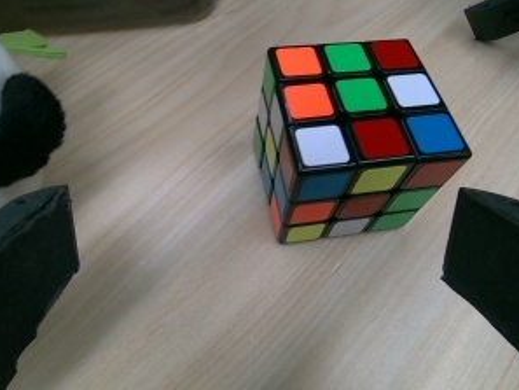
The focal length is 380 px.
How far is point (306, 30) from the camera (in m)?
0.234
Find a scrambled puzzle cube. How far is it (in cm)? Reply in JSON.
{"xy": [360, 147], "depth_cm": 11.8}
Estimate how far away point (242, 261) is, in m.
0.159
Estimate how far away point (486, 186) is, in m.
0.179
